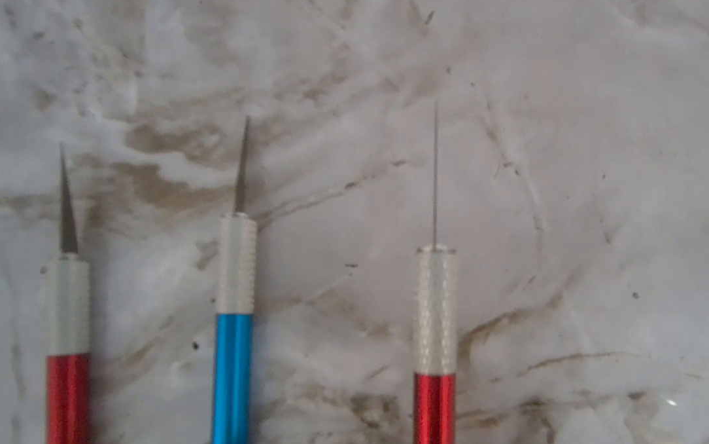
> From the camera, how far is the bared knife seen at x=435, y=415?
Roughly 8.8 cm
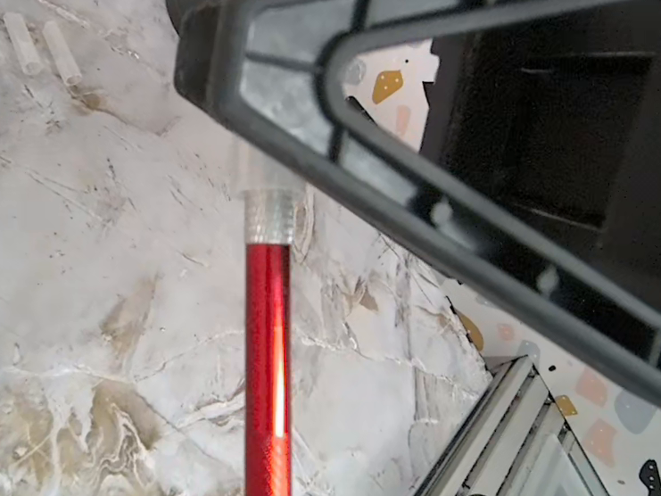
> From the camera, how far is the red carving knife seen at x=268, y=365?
Roughly 9.7 cm
